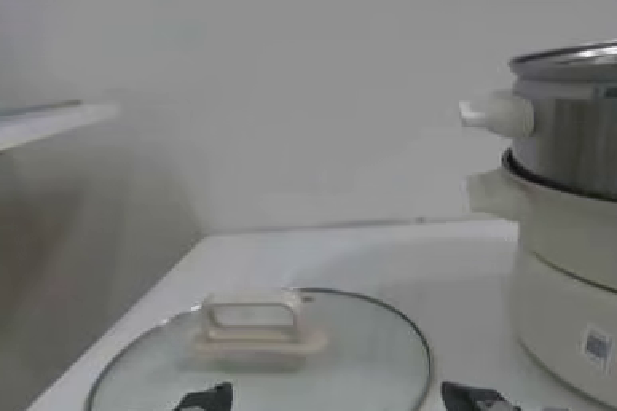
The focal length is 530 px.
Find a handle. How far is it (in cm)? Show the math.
Location: (499, 115)
Endpoints: (459, 114), (533, 114)
Size in pixels = 533 - 459 = 74 px
Physical size: about 4.8 cm
Depth = focal length * physical size / size in pixels = 530 * 4.8 / 74 = 34.4 cm
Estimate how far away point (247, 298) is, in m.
0.419
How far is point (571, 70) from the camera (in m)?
0.299
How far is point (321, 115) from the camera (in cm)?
70.1
